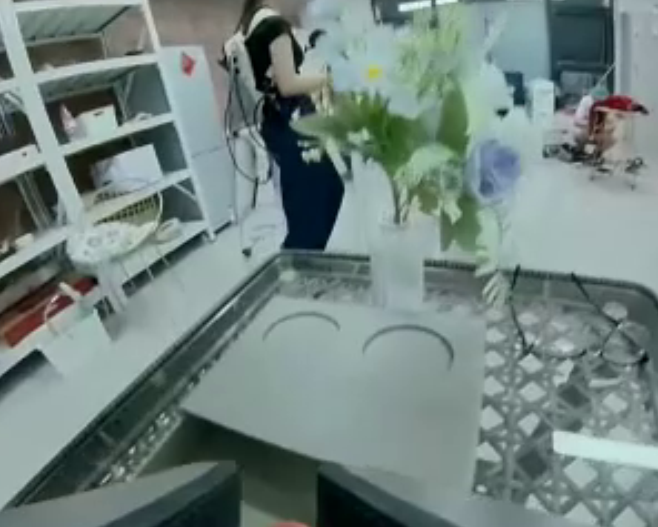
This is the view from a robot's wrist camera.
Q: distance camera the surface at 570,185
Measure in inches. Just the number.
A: 106.4
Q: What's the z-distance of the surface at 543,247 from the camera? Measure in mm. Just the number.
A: 1922
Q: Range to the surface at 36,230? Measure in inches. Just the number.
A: 71.4
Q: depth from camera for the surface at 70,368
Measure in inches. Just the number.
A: 55.3
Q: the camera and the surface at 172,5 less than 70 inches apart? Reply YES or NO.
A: NO
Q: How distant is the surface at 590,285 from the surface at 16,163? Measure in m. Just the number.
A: 2.155
